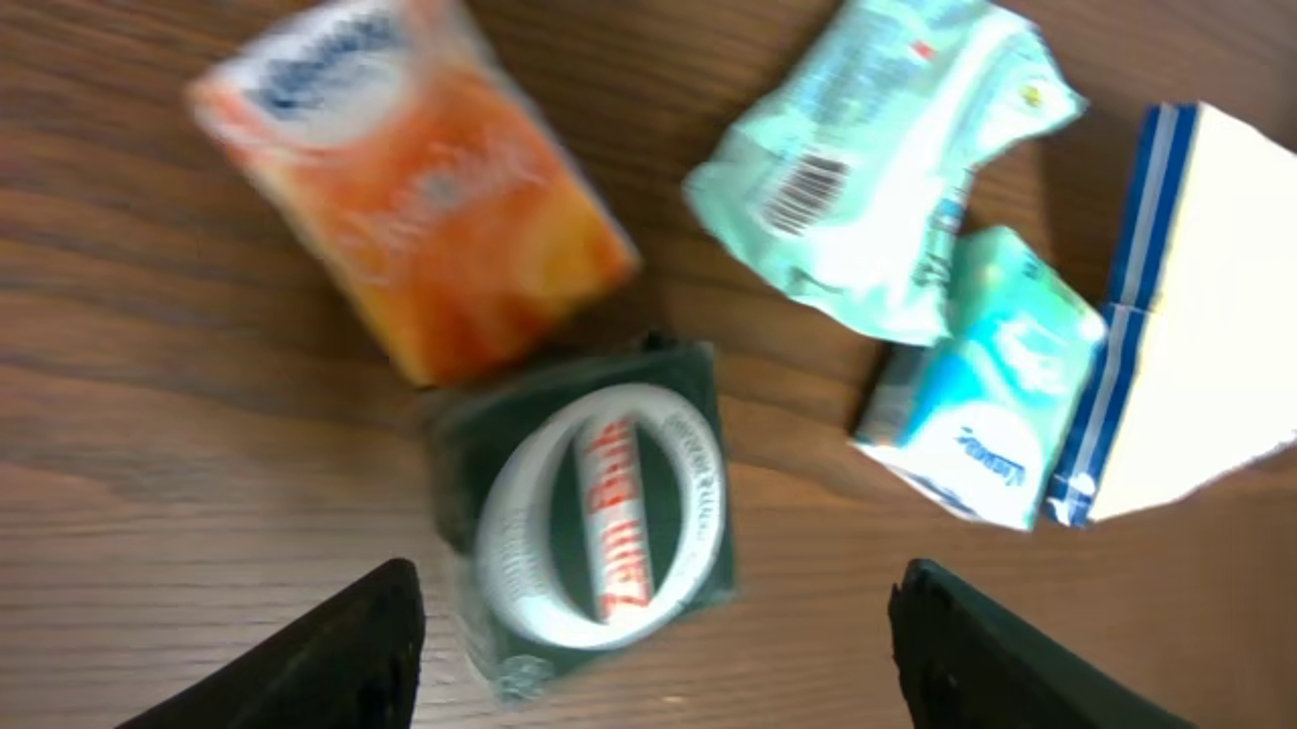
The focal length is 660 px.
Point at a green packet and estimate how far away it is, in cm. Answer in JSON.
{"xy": [578, 456], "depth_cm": 13.6}
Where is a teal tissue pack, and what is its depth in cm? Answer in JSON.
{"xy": [965, 422], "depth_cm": 17.6}
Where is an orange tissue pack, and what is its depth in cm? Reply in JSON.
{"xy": [367, 112], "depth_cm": 11.9}
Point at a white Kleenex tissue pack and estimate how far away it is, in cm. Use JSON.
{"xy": [1186, 412], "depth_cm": 19.9}
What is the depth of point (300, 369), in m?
0.144
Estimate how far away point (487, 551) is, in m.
0.131
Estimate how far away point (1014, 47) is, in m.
0.175
